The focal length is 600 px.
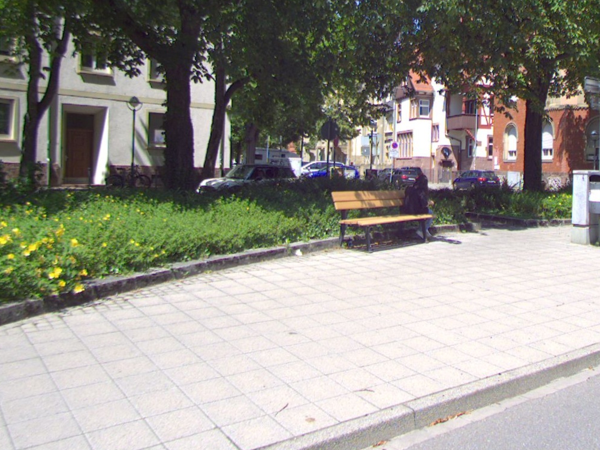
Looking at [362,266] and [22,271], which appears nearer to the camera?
[22,271]

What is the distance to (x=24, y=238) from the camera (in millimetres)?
5652

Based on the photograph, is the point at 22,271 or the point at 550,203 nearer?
the point at 22,271

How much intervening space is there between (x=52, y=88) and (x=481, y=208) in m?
19.0

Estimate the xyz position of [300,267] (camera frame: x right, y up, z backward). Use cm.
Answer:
(2, -48, -728)

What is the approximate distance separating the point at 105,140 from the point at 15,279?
76.5ft

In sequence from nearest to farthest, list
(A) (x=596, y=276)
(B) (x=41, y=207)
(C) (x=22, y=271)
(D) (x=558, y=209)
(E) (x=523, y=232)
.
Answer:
(C) (x=22, y=271)
(A) (x=596, y=276)
(B) (x=41, y=207)
(E) (x=523, y=232)
(D) (x=558, y=209)

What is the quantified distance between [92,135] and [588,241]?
23.0 m

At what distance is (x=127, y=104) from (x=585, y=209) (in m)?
22.4

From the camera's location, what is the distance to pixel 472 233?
35.3 feet

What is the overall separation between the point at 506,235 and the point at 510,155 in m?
32.8

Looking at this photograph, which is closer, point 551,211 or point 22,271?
point 22,271

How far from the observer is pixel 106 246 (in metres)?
6.30

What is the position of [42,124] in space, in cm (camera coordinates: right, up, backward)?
(-1045, 402, -2578)

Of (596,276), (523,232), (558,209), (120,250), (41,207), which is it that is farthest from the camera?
(558,209)

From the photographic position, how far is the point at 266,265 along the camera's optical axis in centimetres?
735

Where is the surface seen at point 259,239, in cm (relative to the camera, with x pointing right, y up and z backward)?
(-52, -19, -816)

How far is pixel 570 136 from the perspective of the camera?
111 feet

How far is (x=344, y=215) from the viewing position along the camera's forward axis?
9.57 m

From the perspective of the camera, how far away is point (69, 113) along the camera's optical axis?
27.2 meters

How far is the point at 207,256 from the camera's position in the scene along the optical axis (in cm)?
714

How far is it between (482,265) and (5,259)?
5.53m

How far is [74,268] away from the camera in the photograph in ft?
19.7
